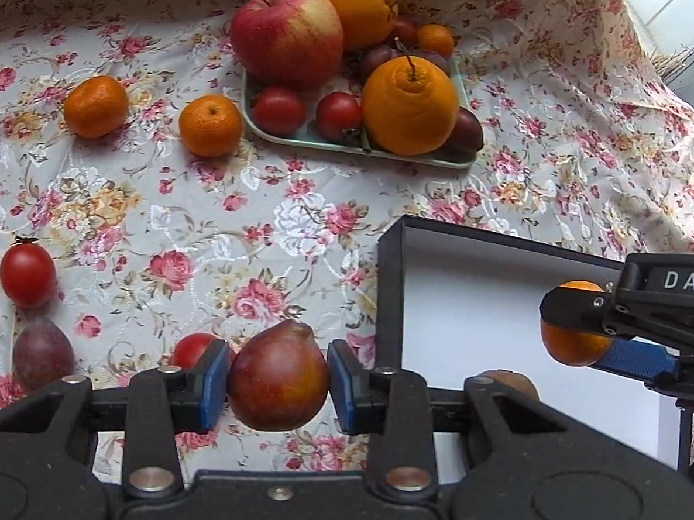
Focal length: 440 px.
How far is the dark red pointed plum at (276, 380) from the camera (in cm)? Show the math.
Actual size ~ 3.0 cm
Opposite edges: (255, 335), (299, 427)
Size in pixels = sqrt((299 - 255)**2 + (427 - 335)**2) = 102 px
Distance from the camera = focal length * actual size / size in pixels = 440 * 3.0 / 102 = 12.9 cm
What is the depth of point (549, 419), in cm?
7.4
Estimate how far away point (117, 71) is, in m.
0.289
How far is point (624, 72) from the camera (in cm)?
41.9
